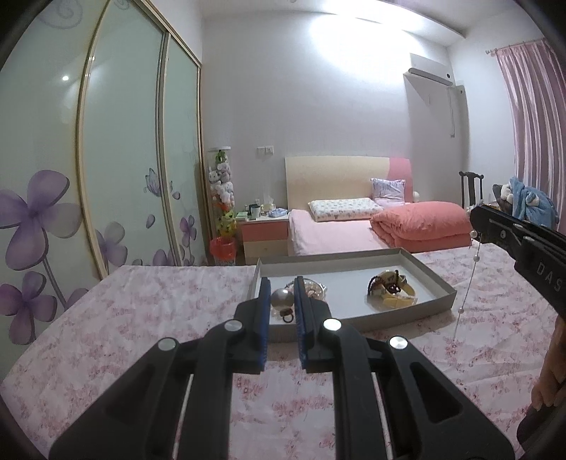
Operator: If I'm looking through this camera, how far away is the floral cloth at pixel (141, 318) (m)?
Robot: The depth is 0.294 metres.
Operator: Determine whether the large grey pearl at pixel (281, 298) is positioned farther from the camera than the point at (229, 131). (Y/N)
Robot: N
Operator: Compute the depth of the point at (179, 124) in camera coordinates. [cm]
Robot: Roughly 157.8 centimetres from the viewpoint.
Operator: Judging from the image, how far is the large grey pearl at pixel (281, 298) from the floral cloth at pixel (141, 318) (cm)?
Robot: Close to 32.1 centimetres.
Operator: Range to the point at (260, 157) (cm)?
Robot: It's about 220.2 centimetres away.
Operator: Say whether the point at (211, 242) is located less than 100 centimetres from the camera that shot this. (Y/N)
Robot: N
